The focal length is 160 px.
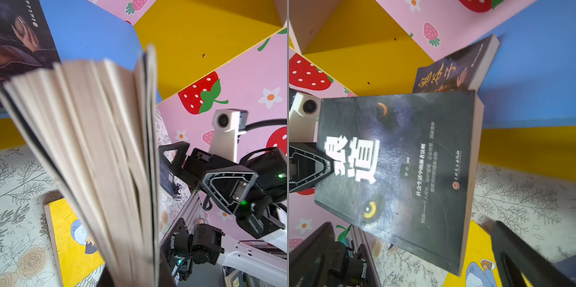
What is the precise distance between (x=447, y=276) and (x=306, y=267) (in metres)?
0.283

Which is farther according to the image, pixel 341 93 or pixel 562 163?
pixel 341 93

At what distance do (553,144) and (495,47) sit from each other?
0.165 metres

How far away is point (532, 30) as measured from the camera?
223mm

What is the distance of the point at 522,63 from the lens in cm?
20.9

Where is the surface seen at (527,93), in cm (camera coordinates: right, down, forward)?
(9.7, -5.0, 18.1)

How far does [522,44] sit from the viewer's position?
22.5 centimetres

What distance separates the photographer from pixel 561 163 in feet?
0.828

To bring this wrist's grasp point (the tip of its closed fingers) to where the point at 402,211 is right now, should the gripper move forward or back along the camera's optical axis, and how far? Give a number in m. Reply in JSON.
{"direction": "forward", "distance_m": 0.062}

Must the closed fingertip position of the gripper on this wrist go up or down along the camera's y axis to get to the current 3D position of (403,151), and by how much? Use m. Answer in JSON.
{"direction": "up", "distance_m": 0.041}

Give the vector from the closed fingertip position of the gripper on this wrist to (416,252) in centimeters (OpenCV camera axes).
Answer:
(-0.2, 4.3, 5.2)

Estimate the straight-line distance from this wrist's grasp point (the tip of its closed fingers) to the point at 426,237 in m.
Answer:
0.058

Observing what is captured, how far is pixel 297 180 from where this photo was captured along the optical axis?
0.205m

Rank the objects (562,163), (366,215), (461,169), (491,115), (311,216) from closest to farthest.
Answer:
1. (461,169)
2. (366,215)
3. (491,115)
4. (562,163)
5. (311,216)

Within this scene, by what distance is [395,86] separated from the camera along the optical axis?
38.8 centimetres

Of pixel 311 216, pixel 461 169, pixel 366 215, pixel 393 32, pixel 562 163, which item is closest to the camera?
pixel 461 169

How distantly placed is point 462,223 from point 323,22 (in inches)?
15.98

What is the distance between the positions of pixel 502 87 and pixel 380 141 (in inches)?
6.41

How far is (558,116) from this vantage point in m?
0.146

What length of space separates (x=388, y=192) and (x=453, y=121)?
95 mm

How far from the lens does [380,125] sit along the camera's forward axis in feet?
0.583

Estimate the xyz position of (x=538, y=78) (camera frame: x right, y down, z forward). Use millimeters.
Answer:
(108, -63, 181)

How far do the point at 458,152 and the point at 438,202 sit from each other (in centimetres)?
4.5

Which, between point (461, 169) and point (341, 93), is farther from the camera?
point (341, 93)

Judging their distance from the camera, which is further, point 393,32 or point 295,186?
point 393,32

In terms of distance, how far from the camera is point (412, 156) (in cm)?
16.0

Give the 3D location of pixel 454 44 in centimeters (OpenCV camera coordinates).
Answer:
(7.8, -35.3, 62.1)
